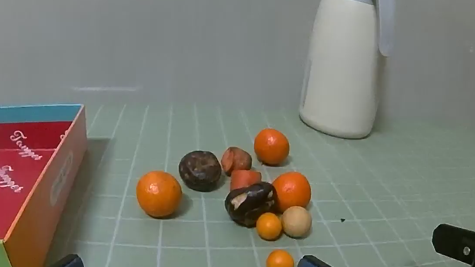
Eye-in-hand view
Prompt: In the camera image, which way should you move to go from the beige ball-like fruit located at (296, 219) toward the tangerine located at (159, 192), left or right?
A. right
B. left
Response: B

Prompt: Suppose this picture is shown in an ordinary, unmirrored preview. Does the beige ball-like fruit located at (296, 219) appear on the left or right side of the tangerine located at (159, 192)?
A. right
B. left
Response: A

